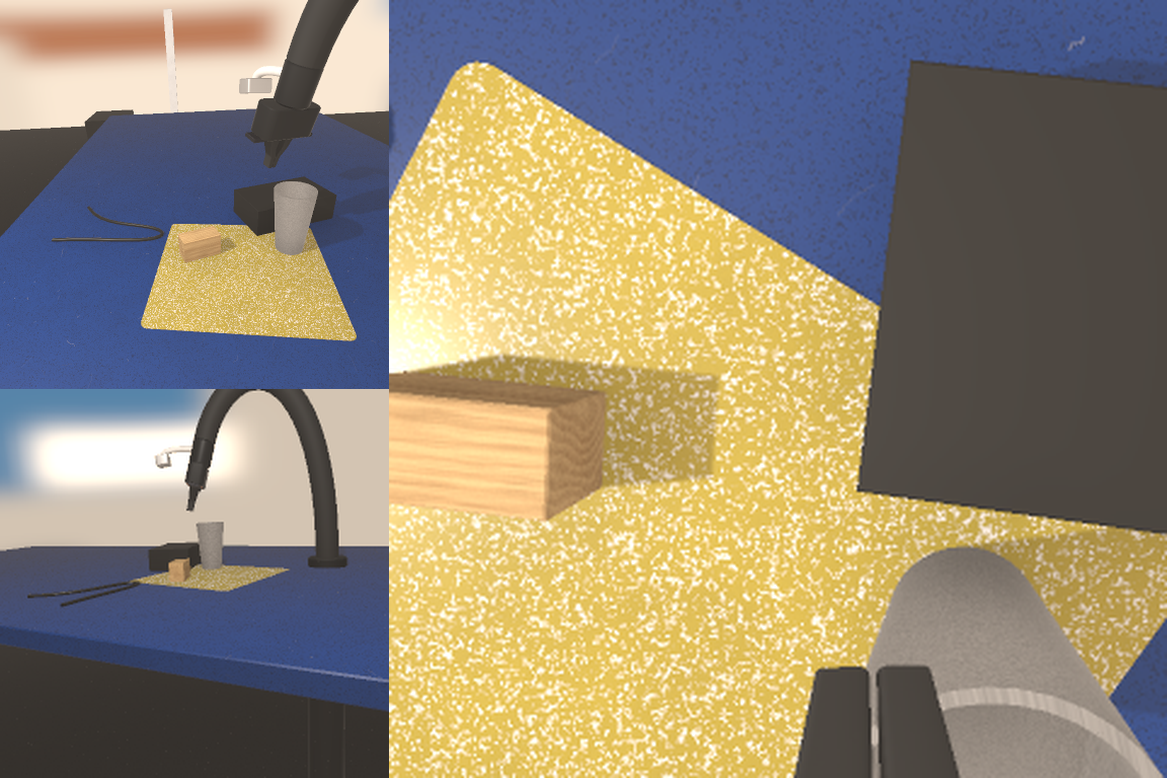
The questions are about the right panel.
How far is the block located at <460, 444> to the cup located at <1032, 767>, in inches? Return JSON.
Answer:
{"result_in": 6.8}
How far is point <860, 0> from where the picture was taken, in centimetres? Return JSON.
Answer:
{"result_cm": 23.6}
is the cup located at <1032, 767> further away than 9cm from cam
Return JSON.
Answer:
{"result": true}
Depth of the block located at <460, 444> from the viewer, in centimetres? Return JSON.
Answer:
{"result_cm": 22.9}
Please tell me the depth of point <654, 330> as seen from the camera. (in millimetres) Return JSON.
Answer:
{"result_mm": 258}
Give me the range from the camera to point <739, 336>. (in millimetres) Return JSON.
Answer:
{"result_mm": 253}
